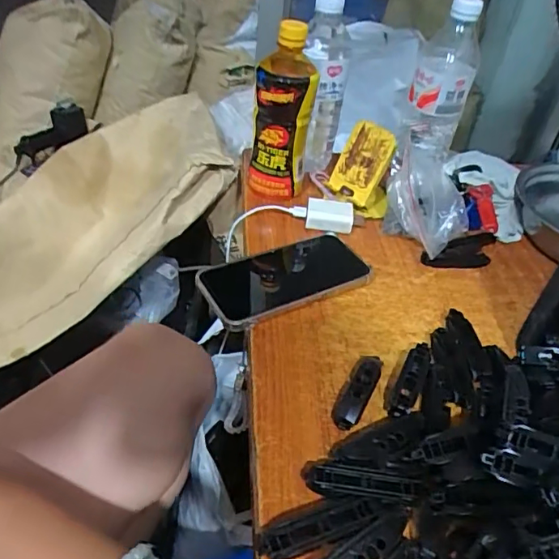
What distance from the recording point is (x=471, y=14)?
545 millimetres

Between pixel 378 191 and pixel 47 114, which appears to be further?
pixel 47 114

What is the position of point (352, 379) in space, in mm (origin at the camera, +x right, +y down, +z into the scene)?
(61, 83, 416)

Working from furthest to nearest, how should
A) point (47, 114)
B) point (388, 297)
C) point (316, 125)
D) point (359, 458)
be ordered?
1. point (47, 114)
2. point (316, 125)
3. point (388, 297)
4. point (359, 458)

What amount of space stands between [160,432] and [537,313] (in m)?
0.323

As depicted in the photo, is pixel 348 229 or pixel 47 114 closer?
pixel 348 229

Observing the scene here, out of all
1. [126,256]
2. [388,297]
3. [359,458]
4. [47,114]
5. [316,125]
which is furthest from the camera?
[47,114]

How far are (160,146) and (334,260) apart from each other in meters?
0.340

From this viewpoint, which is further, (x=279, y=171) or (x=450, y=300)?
(x=279, y=171)

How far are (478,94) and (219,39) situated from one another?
0.820 metres

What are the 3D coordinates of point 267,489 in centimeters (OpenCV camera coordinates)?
(-0.8, 14.5, 34.7)

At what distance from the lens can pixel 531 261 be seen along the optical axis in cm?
58.5

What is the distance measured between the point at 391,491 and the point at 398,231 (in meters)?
0.318

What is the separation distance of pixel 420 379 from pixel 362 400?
55mm

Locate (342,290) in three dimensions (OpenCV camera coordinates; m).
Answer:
(0.062, 0.011, 0.502)

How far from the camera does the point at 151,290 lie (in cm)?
88.4

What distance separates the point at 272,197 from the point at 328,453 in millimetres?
338

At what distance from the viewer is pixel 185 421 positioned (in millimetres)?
380

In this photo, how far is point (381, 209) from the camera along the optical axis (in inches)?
24.70

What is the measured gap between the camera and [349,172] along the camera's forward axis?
23.96 inches

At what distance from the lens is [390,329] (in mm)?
478

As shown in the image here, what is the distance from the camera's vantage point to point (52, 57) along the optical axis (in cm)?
124.6

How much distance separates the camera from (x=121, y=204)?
0.818m
